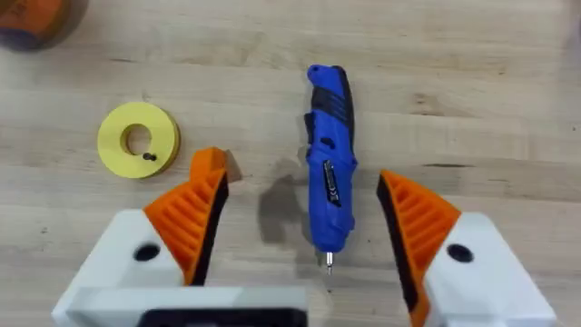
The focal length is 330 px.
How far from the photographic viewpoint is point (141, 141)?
1.293ft

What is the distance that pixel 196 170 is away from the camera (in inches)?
12.82

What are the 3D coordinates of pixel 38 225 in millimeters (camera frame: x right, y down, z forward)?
(-299, 79, 387)

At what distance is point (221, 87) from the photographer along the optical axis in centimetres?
40.2

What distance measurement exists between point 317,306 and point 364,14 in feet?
1.158

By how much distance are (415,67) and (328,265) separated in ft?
0.842

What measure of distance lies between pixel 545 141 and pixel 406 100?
6.71 inches

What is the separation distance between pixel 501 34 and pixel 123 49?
0.466 metres

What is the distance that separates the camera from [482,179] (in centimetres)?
38.9

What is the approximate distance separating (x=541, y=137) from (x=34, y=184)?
0.604 m

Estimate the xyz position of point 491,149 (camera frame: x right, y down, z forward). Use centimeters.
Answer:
(23.4, -1.0, 39.2)

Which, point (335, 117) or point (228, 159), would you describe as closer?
point (335, 117)

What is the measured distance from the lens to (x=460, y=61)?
404 mm

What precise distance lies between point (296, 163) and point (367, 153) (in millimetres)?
85

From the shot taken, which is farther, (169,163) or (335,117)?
(169,163)

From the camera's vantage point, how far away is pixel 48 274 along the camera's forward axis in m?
0.381

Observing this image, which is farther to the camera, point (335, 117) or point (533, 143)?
point (533, 143)

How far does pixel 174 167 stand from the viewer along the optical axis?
0.393 metres

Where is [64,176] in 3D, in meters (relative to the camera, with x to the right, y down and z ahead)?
(-0.272, 0.022, 0.393)

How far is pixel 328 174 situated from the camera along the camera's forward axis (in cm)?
34.6

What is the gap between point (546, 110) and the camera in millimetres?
397
